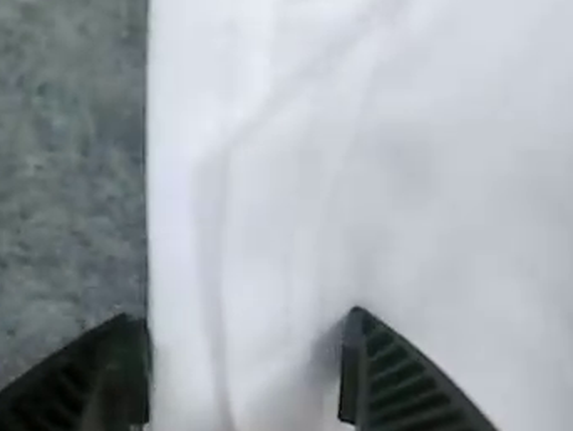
pixel (342, 51) camera range (mm)	99
pixel (371, 72) z distance from camera (mm)	102
pixel (354, 46) depth (from camera) (mm)	99
pixel (131, 14) depth (mm)	91
pixel (543, 51) distance to camera (mm)	105
depth at pixel (168, 160) (mm)	101
distance camera to pixel (386, 257) (mm)	118
true distance pixel (371, 72) to pixel (168, 160) (mm)	29
